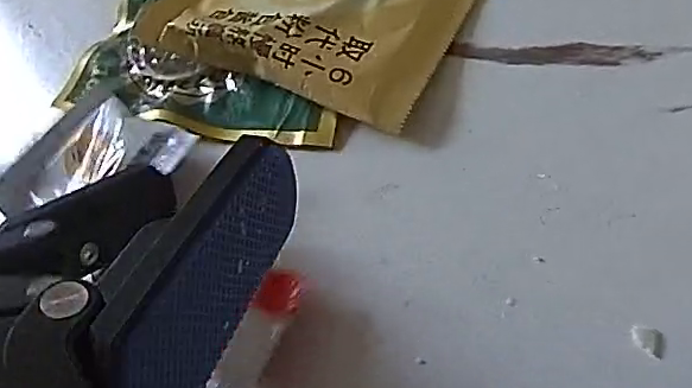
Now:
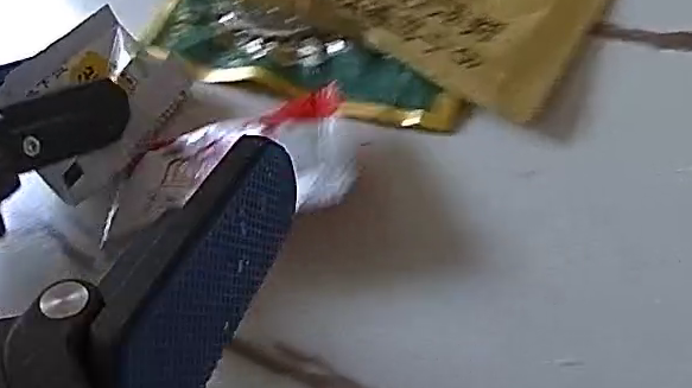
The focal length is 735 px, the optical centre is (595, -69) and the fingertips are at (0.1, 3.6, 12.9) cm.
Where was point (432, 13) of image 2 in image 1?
[309, 40]
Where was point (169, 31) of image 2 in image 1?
[82, 86]
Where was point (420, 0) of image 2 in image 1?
[299, 29]
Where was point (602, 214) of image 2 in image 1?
[457, 218]
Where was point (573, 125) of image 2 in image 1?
[434, 136]
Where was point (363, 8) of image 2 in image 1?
[249, 41]
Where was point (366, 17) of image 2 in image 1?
[252, 49]
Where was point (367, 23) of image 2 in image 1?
[254, 54]
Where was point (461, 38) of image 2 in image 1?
[335, 59]
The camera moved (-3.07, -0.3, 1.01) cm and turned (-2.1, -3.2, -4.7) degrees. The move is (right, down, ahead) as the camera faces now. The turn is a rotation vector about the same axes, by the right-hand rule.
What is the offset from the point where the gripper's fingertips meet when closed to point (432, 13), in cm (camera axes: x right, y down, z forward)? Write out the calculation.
Match in image 1: (309, 40)
Lens distortion: too large to triangulate
Depth ≈ 19.5 cm
Right of the camera = (x − centre x) × depth / focal length = (432 − 595) × 19.5 / 735 = -4.3 cm
Down from the camera = (y − centre y) × depth / focal length = (13 − (-69)) × 19.5 / 735 = 2.2 cm
Offset = (right, down, depth) − fingertips = (-4.3, 2.2, 19.5) − (0.1, 3.6, 12.9) = (-4.4, -1.4, 6.6) cm
Would the fingertips close on that exact spot? no
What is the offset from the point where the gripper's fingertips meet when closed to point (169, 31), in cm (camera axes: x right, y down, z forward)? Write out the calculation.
Match in image 1: (82, 86)
Lens distortion: too large to triangulate
Depth ≈ 21.2 cm
Right of the camera ≈ -14.1 cm
Down from the camera ≈ 3.3 cm
Offset = (right, down, depth) − fingertips = (-14.1, 3.3, 21.2) − (0.1, 3.6, 12.9) = (-14.2, -0.3, 8.3) cm
Would the fingertips close on that exact spot? no
